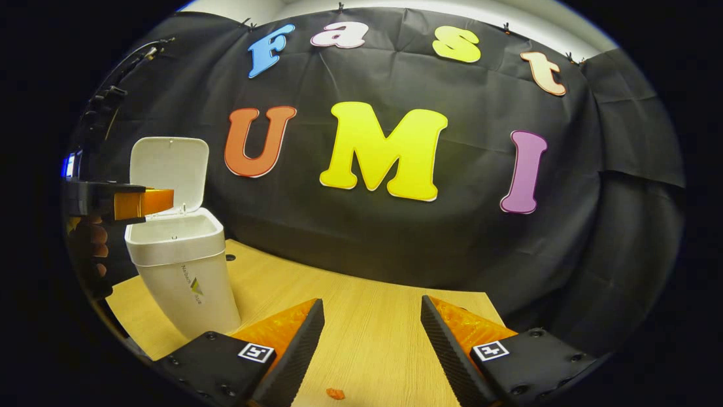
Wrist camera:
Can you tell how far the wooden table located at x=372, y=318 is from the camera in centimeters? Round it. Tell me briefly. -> The depth is 48 centimeters.
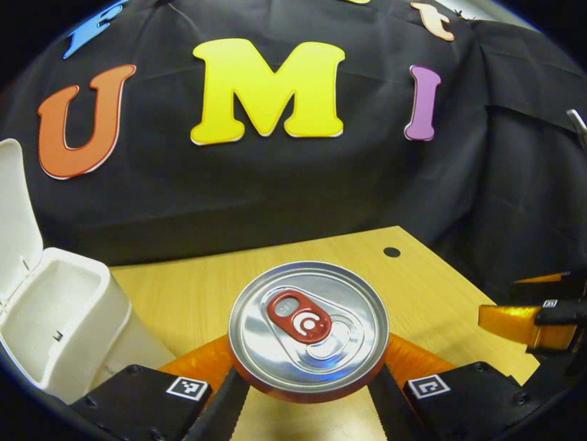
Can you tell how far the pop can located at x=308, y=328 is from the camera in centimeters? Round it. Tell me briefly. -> The depth is 9 centimeters.
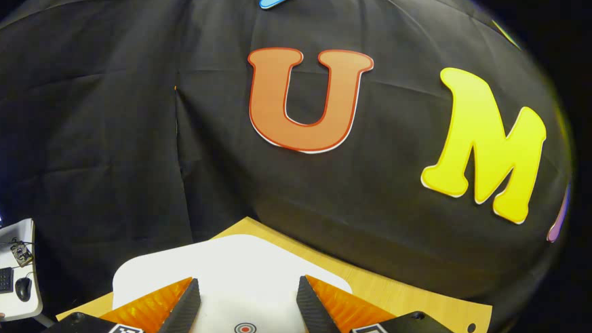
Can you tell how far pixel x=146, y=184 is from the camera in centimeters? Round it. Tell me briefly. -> The depth is 61 centimeters.
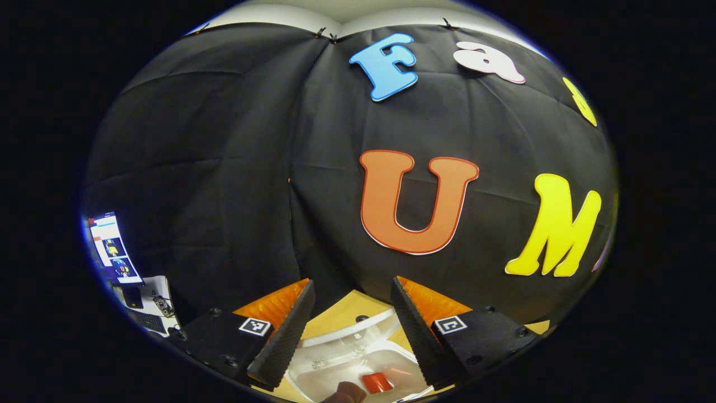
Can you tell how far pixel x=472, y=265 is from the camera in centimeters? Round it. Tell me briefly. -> The depth is 35 centimeters.
